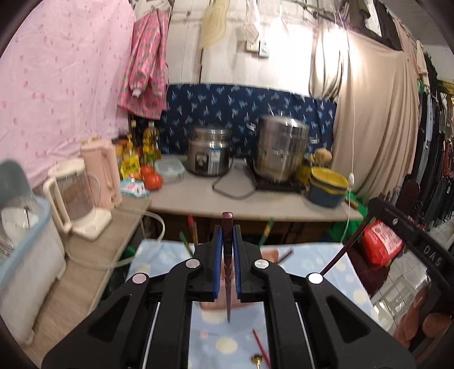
1. If the rice cooker were picked up and set down at the tall steel pot at (279, 150), which way would it have moved across the image: left or right?
Right.
2. In the photo, does the yellow-and-blue basin at (326, 184) lie right or left of the rice cooker?
Right.
3. width of the rice cooker less than 4 in? Reply YES or NO.
NO.
